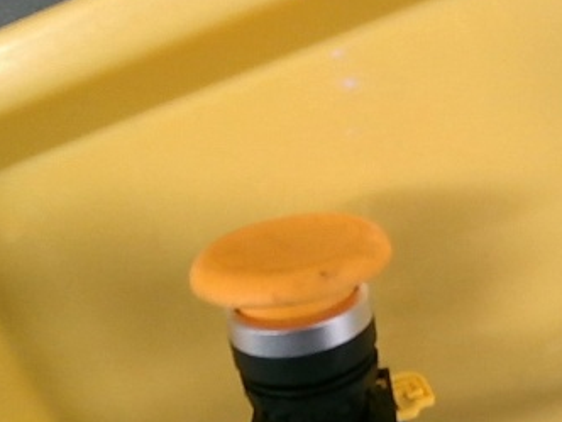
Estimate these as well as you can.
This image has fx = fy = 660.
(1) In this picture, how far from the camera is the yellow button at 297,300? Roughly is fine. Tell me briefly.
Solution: Close to 12 cm.
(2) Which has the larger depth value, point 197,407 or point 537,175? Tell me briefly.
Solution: That would be point 197,407.
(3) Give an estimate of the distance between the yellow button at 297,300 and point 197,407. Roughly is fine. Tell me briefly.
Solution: Approximately 8 cm.
